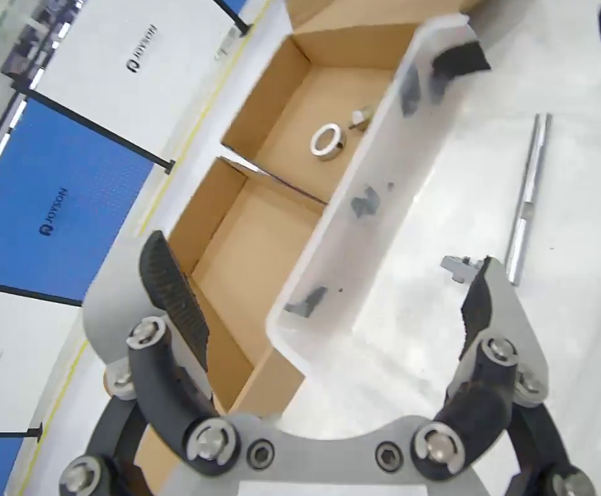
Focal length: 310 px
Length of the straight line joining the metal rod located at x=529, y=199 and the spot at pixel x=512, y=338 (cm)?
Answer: about 19.5cm
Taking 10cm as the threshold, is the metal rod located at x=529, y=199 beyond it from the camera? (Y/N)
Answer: Y
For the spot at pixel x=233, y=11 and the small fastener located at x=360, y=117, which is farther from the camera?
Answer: the spot at pixel x=233, y=11
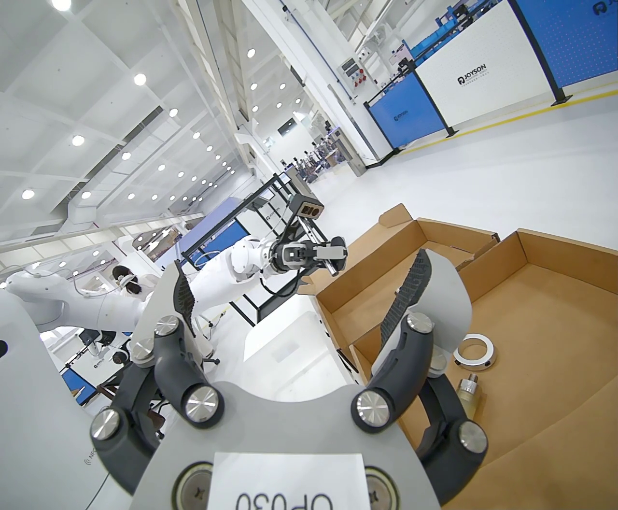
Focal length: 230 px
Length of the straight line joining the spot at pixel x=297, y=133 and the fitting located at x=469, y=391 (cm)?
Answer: about 623.3cm
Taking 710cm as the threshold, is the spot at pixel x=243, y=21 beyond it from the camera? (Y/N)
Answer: N
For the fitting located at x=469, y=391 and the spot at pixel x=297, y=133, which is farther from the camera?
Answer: the spot at pixel x=297, y=133
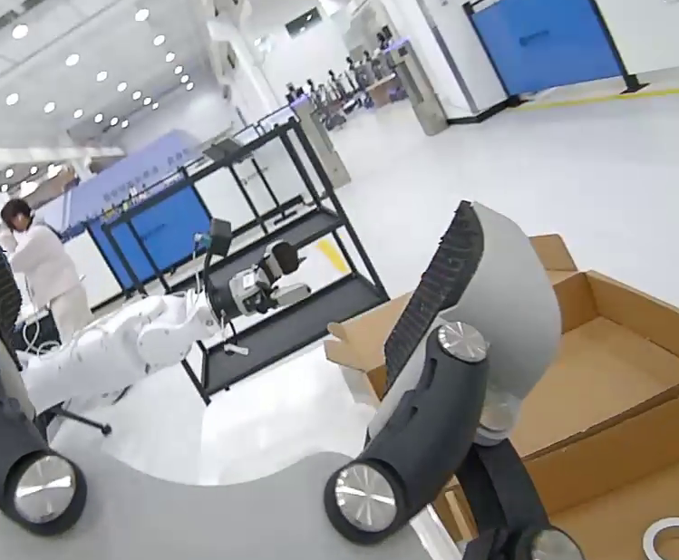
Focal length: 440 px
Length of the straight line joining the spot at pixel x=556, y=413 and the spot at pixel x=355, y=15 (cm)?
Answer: about 607.3cm
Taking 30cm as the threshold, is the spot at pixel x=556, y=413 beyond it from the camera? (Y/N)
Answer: Y
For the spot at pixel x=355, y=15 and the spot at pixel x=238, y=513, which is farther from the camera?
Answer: the spot at pixel x=355, y=15
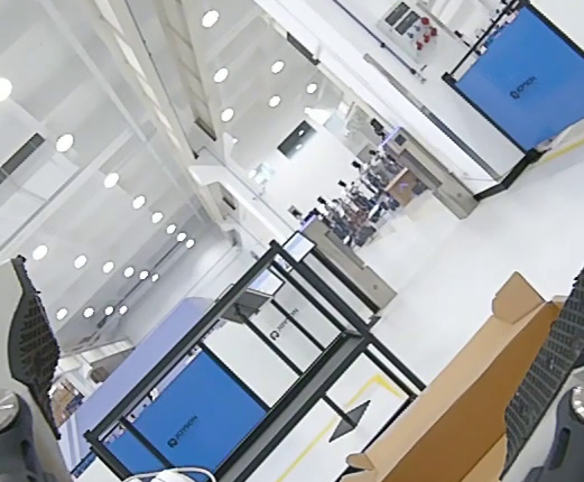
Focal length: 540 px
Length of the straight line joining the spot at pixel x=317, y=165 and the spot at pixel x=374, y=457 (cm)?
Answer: about 530.2cm
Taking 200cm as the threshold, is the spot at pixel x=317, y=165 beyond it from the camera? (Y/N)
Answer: Y
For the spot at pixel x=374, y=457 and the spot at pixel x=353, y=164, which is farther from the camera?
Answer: the spot at pixel x=353, y=164
